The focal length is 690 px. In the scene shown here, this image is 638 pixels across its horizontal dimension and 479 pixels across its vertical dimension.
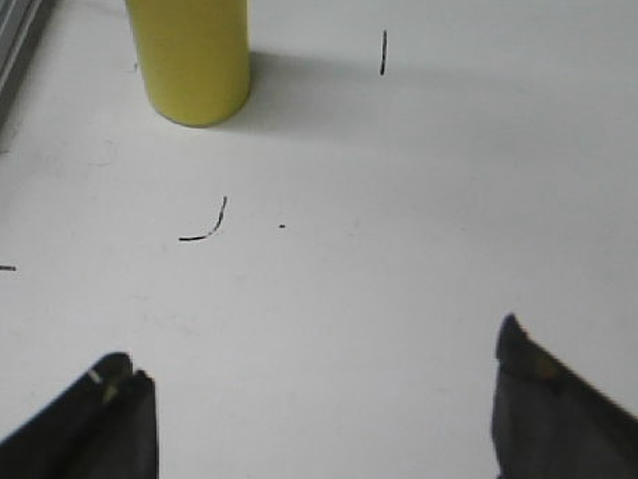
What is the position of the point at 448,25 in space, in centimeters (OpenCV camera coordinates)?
(8.8, -14.5, 46.4)

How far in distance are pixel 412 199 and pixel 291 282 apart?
0.089 metres

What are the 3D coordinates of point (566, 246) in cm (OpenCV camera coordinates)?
(13.9, 0.4, 39.1)

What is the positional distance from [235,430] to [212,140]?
0.556ft

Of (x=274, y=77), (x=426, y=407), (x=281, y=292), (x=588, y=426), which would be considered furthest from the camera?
(x=274, y=77)

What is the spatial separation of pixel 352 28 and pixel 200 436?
27.8 centimetres

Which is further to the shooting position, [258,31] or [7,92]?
[258,31]

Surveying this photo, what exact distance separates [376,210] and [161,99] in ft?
0.460

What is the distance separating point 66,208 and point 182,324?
0.096m

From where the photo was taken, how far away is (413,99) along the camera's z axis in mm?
433

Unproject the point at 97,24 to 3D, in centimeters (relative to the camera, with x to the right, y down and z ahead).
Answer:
(-14.4, -14.0, 44.1)

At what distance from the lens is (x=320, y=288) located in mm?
369

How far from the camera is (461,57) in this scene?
1.482 feet

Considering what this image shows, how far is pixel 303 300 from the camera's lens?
36.5 centimetres

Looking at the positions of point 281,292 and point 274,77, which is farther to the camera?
point 274,77

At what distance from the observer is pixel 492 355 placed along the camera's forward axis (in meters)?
0.359

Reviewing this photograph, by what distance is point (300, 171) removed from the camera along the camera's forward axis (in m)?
0.402

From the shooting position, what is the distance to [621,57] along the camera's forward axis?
18.13 inches

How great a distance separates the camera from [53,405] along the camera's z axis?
93mm

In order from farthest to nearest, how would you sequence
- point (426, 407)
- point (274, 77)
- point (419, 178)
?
point (274, 77), point (419, 178), point (426, 407)

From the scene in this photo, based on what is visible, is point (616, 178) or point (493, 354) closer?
point (493, 354)

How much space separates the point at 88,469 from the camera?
0.291 ft
